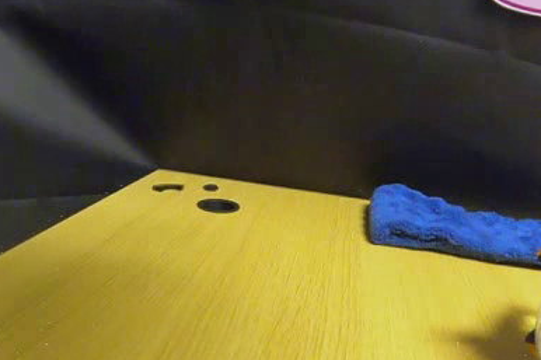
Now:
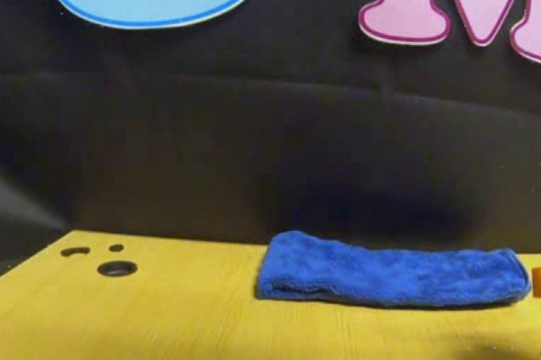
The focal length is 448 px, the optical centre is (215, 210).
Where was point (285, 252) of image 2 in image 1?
[393, 201]
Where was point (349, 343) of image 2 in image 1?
[473, 291]
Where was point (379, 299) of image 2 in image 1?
[491, 252]
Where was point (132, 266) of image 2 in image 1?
[233, 205]
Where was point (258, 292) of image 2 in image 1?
[371, 237]
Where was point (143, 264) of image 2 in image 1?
[244, 203]
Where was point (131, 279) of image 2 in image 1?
[234, 217]
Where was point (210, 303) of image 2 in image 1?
[325, 245]
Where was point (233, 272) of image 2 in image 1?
[340, 217]
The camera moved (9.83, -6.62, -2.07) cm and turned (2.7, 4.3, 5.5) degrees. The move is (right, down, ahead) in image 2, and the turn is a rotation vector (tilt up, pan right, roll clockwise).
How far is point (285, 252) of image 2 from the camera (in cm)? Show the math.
Same point in image 1: (393, 201)
Lens distortion: too large to triangulate
Depth ~ 59.1 cm
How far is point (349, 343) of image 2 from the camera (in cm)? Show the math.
Same point in image 1: (473, 291)
Lens distortion: too large to triangulate
Depth ~ 41.9 cm
